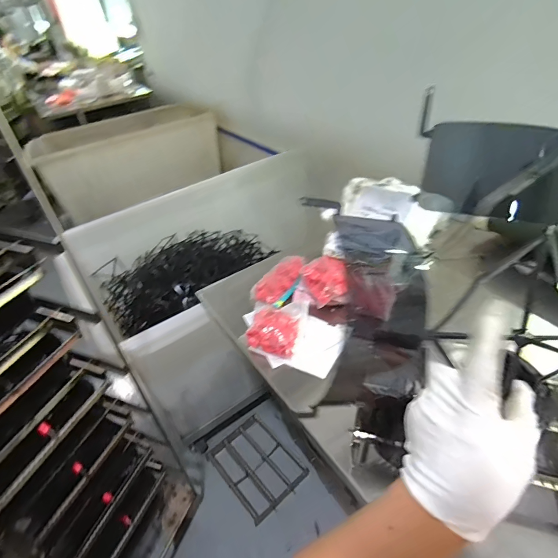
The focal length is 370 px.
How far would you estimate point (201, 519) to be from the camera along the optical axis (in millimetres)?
1224

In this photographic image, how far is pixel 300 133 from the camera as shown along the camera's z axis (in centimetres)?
191.6

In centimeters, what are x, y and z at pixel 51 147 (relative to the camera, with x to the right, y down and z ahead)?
(-143.4, -83.1, 234.5)

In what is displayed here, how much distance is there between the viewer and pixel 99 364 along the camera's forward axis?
2.780 feet

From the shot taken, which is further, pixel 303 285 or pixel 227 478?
pixel 227 478

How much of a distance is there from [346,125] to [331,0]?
0.486m

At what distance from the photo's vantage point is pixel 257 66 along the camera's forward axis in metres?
1.753

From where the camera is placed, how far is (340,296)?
0.826 meters

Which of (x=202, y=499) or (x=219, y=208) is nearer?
(x=202, y=499)

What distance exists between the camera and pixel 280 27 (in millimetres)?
1507

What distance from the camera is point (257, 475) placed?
1337 mm

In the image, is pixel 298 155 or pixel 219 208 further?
pixel 298 155

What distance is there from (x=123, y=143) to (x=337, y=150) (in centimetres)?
147.7

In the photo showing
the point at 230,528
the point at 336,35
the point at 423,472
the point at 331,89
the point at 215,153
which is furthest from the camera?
the point at 215,153

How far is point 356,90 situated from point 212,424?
1490 mm

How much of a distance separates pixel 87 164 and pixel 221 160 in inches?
35.74

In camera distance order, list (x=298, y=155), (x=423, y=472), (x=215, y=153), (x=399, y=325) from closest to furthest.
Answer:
(x=423, y=472) < (x=399, y=325) < (x=298, y=155) < (x=215, y=153)

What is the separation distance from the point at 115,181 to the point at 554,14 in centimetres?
243.2

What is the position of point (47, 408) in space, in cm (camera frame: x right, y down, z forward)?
(-50.3, 28.1, 80.7)

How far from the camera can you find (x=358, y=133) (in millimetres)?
1696

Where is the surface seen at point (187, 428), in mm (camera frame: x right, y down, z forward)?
(-325, 533, 1324)

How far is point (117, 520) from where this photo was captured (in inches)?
39.73

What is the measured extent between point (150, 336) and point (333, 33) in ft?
4.258
